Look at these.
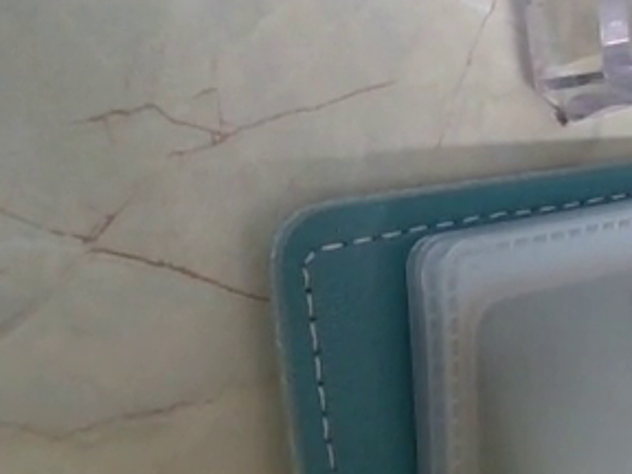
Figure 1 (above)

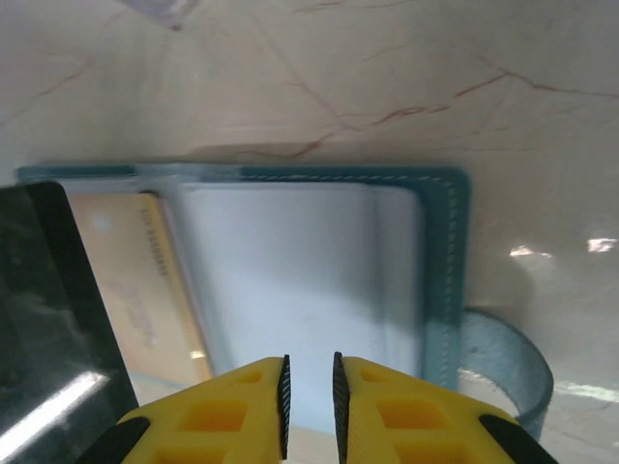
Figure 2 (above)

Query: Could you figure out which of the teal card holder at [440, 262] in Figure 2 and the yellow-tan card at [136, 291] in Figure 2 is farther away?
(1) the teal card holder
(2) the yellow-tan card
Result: 2
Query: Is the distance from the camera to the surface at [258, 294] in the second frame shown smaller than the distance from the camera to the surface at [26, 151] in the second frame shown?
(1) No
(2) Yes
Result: 2
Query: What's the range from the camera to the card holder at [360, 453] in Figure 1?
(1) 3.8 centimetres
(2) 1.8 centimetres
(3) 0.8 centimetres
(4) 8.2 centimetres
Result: 4
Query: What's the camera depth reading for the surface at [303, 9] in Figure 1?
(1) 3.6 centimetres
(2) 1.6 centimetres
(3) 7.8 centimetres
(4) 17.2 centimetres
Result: 3
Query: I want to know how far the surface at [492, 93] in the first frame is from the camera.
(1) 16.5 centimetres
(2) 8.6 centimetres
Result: 2
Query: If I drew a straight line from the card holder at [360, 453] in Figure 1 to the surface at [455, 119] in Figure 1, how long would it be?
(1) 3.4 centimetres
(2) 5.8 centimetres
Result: 1
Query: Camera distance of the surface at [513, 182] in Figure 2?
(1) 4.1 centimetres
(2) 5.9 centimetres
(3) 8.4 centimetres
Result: 3
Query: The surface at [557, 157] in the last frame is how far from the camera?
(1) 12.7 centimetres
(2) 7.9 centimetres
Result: 2
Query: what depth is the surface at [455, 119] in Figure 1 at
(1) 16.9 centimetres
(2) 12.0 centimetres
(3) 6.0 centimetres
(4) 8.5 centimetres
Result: 4
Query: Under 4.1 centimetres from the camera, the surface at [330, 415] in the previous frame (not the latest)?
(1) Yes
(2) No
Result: 2
